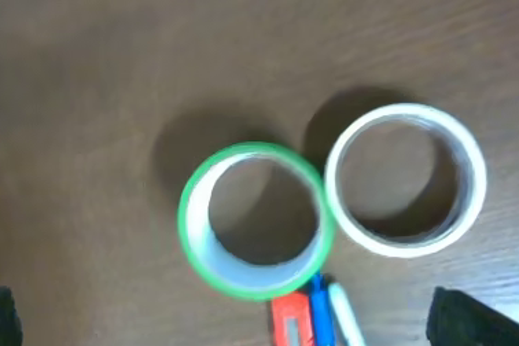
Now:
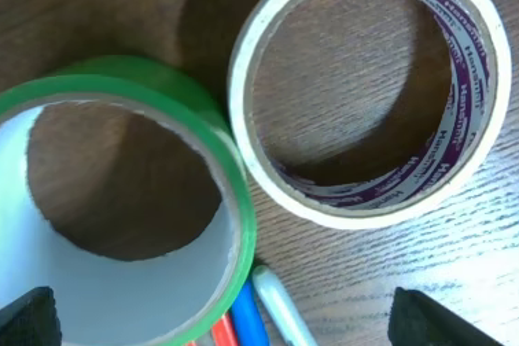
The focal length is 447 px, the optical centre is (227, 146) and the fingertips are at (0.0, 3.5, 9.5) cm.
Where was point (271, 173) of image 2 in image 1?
[348, 216]
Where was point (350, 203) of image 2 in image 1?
[393, 240]
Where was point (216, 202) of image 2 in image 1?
[311, 234]
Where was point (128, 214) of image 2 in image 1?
[258, 235]
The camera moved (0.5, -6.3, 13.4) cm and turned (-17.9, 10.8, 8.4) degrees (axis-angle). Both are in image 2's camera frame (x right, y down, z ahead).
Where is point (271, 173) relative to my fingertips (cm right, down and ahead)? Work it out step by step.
In image 1: (348, 216)
Lens distortion: small
With the camera's turn undone = (348, 216) rotated by (17.9, -10.8, -8.4) degrees = (259, 63)
Shift in y = 63 - 173 = -110 px
Pixels from centre = 63 - 146 = -83 px
Depth = (focal length * move down - pixels from centre * move ahead) / shift = (447 * (-6.3) - (-83) * 13.4) / (-110) = (-2816.1 - (-1112.2)) / (-110) = -1703.9 / (-110) = 15.5 cm
Right of the camera = (x - centre x) * depth / focal length = (271 - 227) * 15.5 / 447 = 1.5 cm
Down from the camera = (y - centre y) * depth / focal length = (173 - 146) * 15.5 / 447 = 0.9 cm
Offset = (right, down, depth) - fingertips = (1.5, 0.9, 15.5) - (0.0, 3.5, 9.5) = (1.5, -2.6, 6.0) cm
Is that point where the fingertips would close? no
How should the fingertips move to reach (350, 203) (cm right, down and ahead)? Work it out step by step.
In image 1: (393, 240)
Lens distortion: small
With the camera's turn undone = (393, 240) rotated by (17.9, -10.8, -8.4) degrees = (302, 80)
Shift in y = 80 - 203 = -123 px
Pixels from centre = 80 - 146 = -66 px
Depth = (focal length * move down - pixels from centre * move ahead) / shift = (447 * (-6.3) - (-66) * 13.4) / (-123) = (-2816.1 - (-884.4)) / (-123) = -1931.7 / (-123) = 15.7 cm
Right of the camera = (x - centre x) * depth / focal length = (350 - 227) * 15.7 / 447 = 4.3 cm
Down from the camera = (y - centre y) * depth / focal length = (203 - 146) * 15.7 / 447 = 2.0 cm
Offset = (right, down, depth) - fingertips = (4.3, 2.0, 15.7) - (0.0, 3.5, 9.5) = (4.3, -1.5, 6.2) cm
Is that point where the fingertips would close? no
